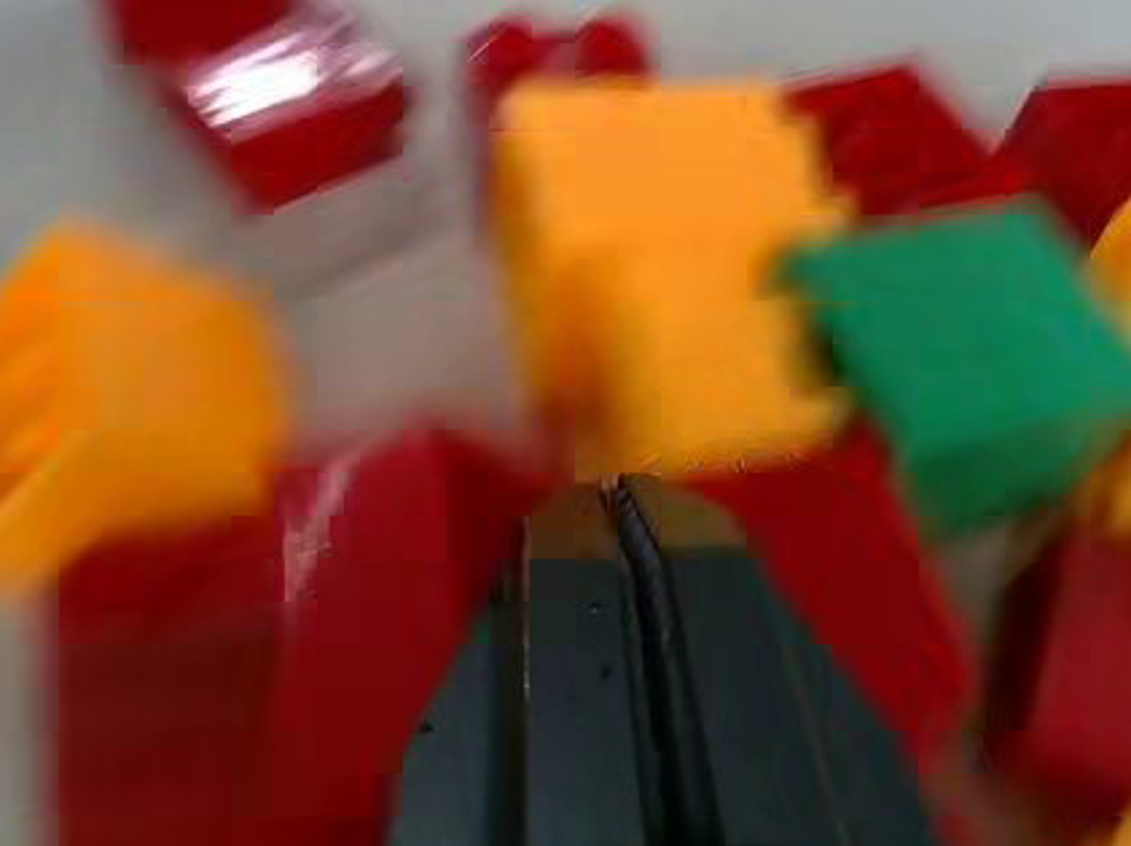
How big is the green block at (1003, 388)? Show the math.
Real size ≈ 3.7 cm
Endpoints: (910, 225), (1063, 491)
Size in pixels = √((1063 − 910)² + (491 − 225)²) = 307 px
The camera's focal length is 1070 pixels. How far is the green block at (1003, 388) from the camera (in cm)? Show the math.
Depth = focal length × real size ÷ size in pixels = 1070 × 3.7 ÷ 307 = 12.9 cm
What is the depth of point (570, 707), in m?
0.06
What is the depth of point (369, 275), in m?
0.15
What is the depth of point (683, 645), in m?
0.07
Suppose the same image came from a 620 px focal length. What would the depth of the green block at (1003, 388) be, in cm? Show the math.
Depth = focal length × real size ÷ size in pixels = 620 × 3.7 ÷ 307 = 7.5 cm
